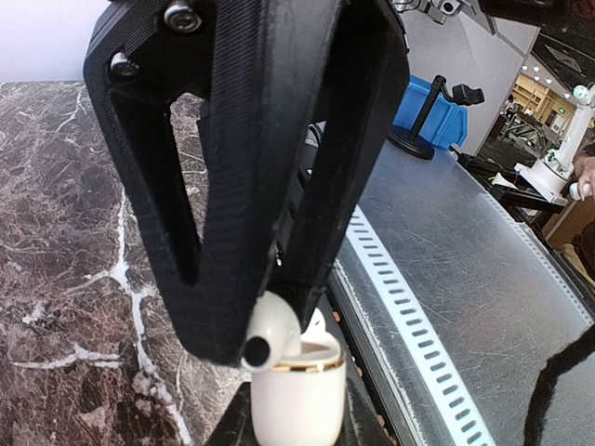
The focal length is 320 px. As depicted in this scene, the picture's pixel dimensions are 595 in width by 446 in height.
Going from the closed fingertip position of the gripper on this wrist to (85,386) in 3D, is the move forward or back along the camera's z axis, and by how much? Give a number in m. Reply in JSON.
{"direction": "forward", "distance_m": 0.044}

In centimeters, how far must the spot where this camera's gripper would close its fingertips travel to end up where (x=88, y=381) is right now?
12.9

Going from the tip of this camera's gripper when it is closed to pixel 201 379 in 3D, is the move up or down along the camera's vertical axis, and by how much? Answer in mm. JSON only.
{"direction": "down", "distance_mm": 36}

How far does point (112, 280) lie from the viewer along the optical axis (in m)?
0.195

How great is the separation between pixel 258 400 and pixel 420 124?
0.608 metres

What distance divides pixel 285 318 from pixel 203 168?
0.289 m

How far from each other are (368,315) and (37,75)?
69.6 cm

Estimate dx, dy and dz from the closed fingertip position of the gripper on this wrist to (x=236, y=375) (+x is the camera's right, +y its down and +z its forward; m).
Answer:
(-0.034, 0.036, 0.082)

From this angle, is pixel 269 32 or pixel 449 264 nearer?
pixel 269 32

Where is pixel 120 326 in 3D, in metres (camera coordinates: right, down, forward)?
(-0.105, 0.063, 0.172)

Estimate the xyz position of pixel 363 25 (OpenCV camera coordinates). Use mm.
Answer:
(17, -47, 64)

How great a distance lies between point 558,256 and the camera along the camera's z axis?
0.437 meters

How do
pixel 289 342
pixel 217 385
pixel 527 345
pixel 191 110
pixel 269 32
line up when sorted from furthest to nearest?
pixel 191 110
pixel 527 345
pixel 217 385
pixel 289 342
pixel 269 32

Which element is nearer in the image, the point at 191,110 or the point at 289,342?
the point at 289,342

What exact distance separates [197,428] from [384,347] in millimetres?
142

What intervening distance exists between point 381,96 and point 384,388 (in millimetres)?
193

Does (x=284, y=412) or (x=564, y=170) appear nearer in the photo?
(x=284, y=412)

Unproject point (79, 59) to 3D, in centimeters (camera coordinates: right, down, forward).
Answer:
(-39.9, -31.3, 45.7)

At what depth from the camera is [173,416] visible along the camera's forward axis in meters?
0.143

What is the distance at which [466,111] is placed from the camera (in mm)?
596

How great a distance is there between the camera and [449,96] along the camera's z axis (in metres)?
0.487

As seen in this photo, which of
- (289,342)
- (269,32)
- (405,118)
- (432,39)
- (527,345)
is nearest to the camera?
(269,32)

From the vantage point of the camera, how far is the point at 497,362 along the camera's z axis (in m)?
0.228

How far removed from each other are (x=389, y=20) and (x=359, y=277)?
227 millimetres

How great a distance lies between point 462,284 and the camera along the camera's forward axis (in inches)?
11.83

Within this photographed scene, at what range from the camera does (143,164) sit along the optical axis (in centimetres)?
6.2

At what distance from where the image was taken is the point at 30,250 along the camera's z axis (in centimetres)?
18.4
